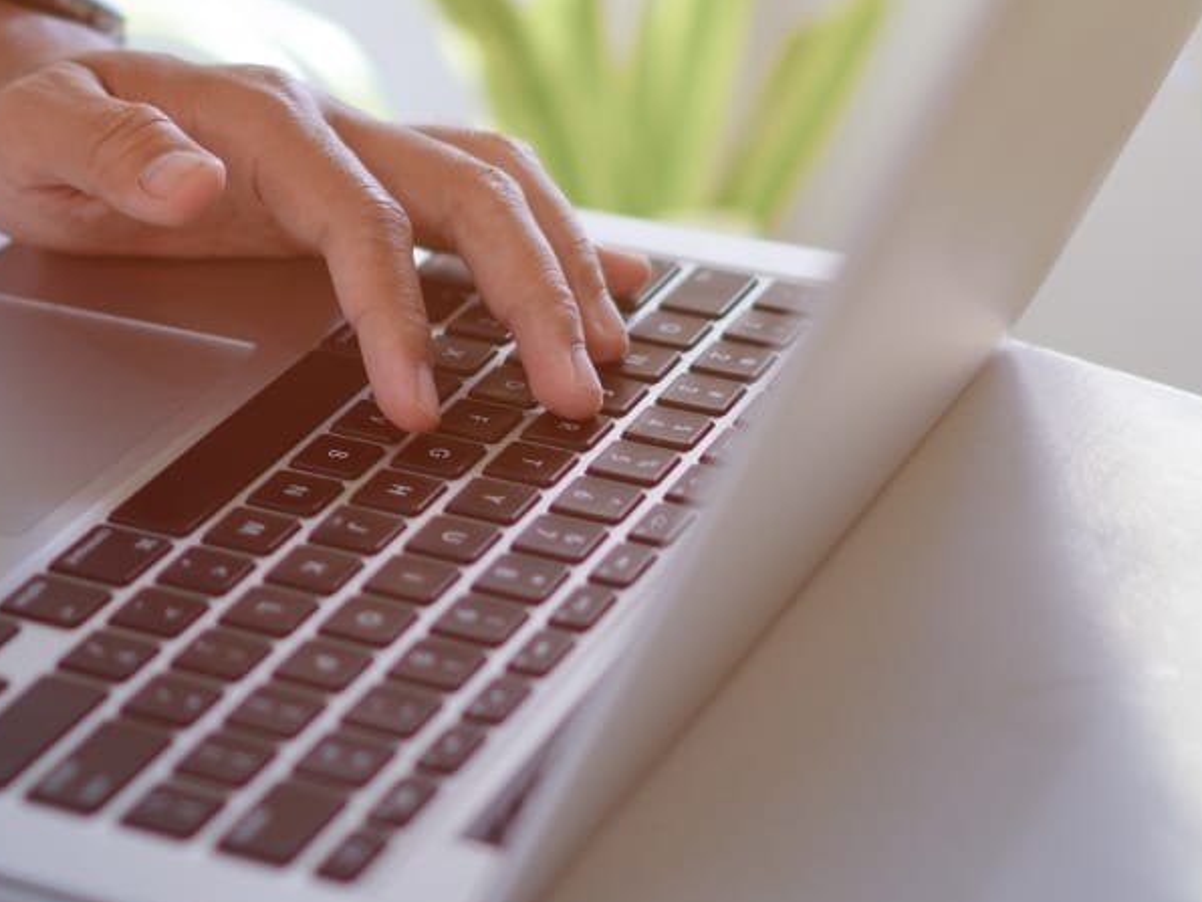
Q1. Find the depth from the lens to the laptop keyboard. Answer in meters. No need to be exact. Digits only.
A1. 0.66

